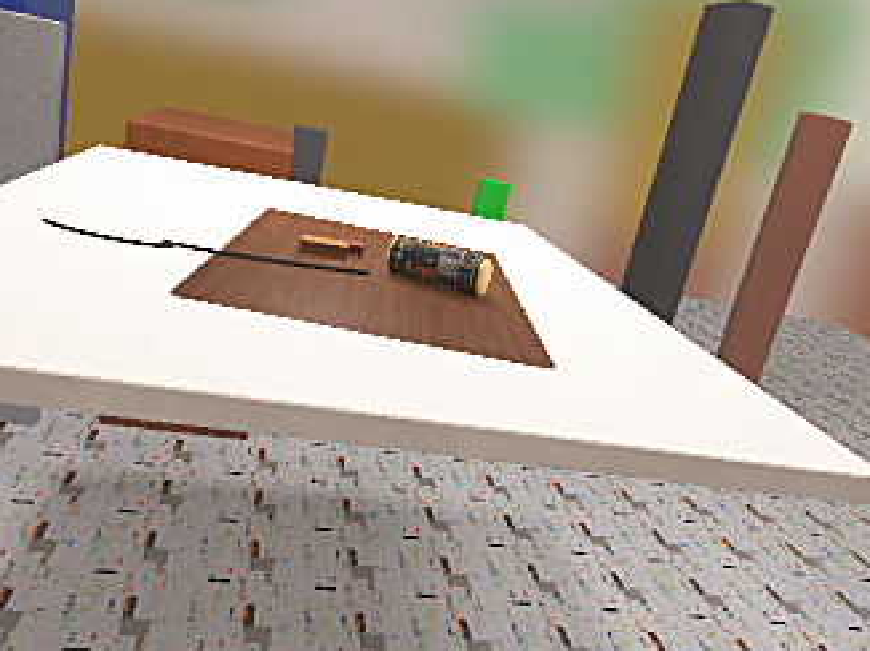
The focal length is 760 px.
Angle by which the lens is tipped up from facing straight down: 74 deg
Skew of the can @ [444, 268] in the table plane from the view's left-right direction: 21 deg
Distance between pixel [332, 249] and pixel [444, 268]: 0.16 metres
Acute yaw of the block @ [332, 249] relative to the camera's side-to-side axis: 12 deg
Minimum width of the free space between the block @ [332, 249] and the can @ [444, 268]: 0.06 metres
